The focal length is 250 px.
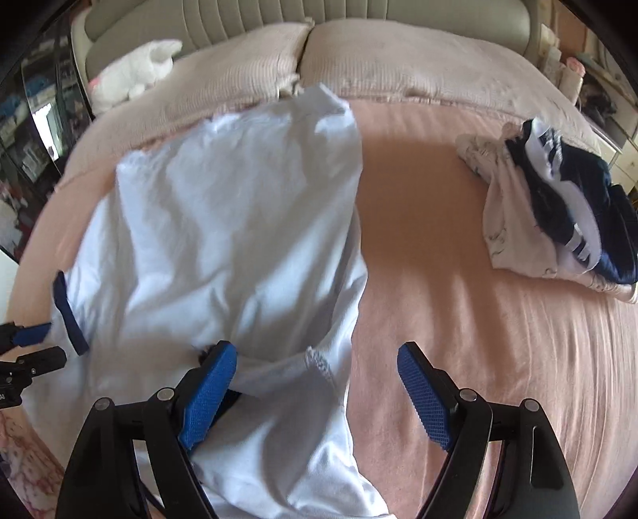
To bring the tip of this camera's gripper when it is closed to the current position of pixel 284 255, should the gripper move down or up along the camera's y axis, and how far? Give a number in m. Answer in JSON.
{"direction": "up", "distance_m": 0.052}

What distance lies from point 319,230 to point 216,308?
0.092 m

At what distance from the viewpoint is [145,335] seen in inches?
6.11

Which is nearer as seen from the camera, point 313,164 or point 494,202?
point 494,202

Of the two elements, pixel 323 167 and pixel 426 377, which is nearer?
pixel 426 377

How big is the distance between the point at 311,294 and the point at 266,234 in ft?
0.204

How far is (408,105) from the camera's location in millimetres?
275

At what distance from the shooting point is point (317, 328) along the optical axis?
151mm

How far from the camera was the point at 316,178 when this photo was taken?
20.0cm

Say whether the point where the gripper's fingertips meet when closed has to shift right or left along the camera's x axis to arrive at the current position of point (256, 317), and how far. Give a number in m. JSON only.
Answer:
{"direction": "left", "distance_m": 0.041}

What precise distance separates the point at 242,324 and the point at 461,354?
0.476 ft

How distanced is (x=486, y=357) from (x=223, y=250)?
210 mm

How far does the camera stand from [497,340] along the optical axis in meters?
0.137

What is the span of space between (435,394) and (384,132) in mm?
273

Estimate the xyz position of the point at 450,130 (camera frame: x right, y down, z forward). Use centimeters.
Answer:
(16.9, -19.1, 24.2)

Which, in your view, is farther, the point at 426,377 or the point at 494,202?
the point at 494,202

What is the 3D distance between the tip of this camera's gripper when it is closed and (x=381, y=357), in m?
0.042

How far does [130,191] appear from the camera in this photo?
226 mm

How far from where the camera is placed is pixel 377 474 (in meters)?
0.112

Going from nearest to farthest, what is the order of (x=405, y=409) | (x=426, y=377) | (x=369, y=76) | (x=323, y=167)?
(x=426, y=377) → (x=405, y=409) → (x=323, y=167) → (x=369, y=76)

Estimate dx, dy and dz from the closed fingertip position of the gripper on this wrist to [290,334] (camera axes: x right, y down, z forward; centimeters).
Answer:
(-1.9, -0.2, 2.1)

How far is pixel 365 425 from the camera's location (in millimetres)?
127

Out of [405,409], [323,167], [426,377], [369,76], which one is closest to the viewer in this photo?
[426,377]

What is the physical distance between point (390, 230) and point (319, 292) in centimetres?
7.5

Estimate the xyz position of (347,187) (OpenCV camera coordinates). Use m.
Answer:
(0.023, -0.075, 0.191)

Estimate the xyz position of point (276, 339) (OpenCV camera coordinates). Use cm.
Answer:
(-2.6, 3.8, 15.1)

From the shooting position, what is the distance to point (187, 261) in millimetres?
181
